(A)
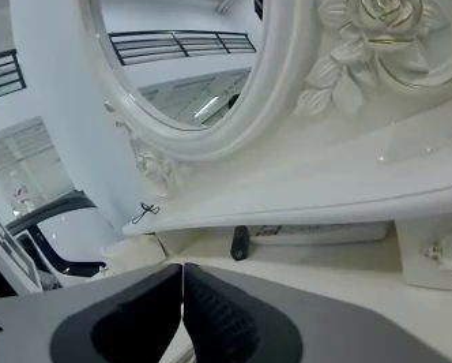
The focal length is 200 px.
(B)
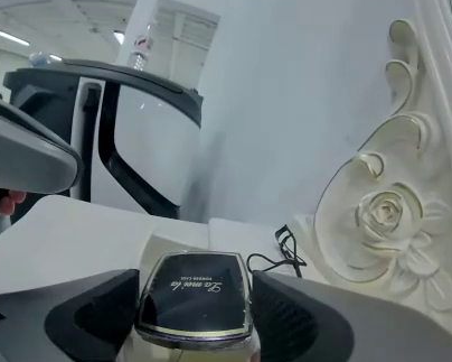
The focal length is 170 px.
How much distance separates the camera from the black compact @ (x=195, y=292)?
0.078 m
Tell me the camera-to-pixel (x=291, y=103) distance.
0.346 m
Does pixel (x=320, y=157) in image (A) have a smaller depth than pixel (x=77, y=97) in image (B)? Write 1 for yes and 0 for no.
1
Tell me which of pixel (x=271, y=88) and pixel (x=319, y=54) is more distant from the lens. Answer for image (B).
pixel (x=271, y=88)
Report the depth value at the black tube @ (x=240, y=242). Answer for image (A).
0.310 m
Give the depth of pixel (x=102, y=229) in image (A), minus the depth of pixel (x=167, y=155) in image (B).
0.292 m
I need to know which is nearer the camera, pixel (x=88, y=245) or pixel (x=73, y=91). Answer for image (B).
pixel (x=88, y=245)
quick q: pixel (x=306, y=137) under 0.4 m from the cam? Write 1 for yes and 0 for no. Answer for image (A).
1
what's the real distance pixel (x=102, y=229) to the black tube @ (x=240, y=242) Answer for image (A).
0.709 m
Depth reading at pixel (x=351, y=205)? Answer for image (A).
0.121 m
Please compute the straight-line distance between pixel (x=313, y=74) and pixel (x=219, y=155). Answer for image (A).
0.180 m
